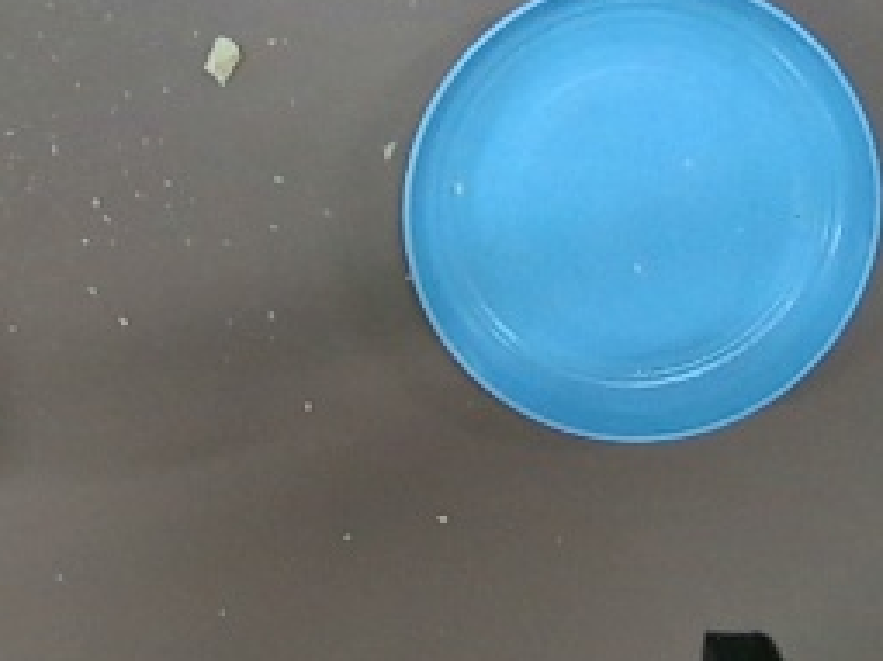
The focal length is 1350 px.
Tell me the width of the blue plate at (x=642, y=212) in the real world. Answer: 19.9 centimeters
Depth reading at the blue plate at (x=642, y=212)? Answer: Depth: 57.4 centimeters.
